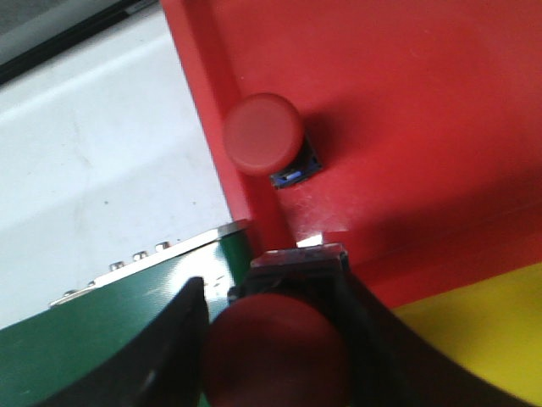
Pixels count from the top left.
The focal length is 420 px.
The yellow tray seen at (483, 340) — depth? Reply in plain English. Measured from the camera, the yellow tray seen at (483, 340) is 23.0 cm away.
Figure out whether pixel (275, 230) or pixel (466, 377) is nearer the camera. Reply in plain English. Comparing pixel (466, 377) and pixel (275, 230), the smaller distance from the camera belongs to pixel (466, 377).
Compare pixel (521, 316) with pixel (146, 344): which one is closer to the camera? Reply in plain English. Of pixel (146, 344) and pixel (521, 316), the one nearer the lens is pixel (146, 344).
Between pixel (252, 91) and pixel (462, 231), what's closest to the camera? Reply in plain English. In this photo, of pixel (252, 91) and pixel (462, 231), the one closer to the camera is pixel (462, 231).
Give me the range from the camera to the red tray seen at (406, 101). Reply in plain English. In camera coordinates, the red tray seen at (406, 101) has a depth of 24.8 cm.
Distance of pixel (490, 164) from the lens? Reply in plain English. The distance from the camera to pixel (490, 164) is 23.3 cm.
